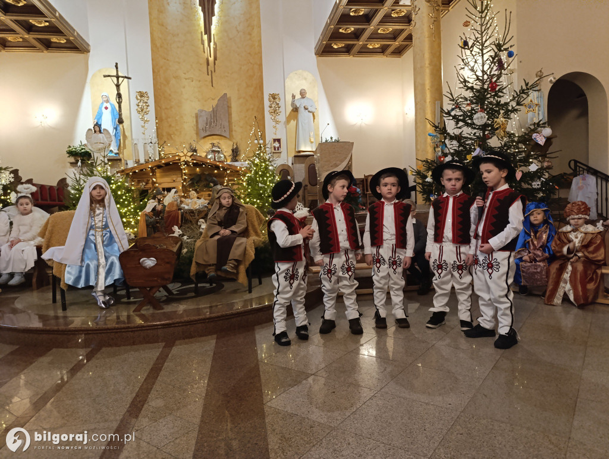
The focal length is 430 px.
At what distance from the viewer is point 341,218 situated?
4512mm

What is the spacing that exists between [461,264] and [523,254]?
6.80ft

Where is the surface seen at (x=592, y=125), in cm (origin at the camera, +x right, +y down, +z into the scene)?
(678, -244, 1008)

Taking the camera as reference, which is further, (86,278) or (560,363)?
(86,278)

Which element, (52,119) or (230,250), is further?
(52,119)

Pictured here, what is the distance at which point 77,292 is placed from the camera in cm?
649

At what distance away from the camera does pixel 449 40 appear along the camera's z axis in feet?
42.0

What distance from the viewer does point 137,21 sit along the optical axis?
48.4 ft

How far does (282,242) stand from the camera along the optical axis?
415 centimetres

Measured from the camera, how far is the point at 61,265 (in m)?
5.47

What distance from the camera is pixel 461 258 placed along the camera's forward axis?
4.34m

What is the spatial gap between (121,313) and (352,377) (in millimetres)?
3067

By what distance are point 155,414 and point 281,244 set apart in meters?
1.84

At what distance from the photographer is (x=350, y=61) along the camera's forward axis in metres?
16.5

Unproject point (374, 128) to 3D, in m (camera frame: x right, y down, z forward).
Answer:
(2.73, -3.96, 16.75)

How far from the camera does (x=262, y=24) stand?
1553 centimetres

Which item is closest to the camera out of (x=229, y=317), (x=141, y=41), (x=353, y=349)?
(x=353, y=349)

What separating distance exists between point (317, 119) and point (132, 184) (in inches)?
307

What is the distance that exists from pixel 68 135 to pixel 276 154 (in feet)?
24.1

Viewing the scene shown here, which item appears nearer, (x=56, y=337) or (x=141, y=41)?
(x=56, y=337)

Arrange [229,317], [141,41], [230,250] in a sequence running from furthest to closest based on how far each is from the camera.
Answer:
[141,41], [230,250], [229,317]

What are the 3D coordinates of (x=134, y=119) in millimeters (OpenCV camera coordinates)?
(-5818, -3770, 14672)

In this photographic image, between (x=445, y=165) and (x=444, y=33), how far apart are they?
35.3 feet
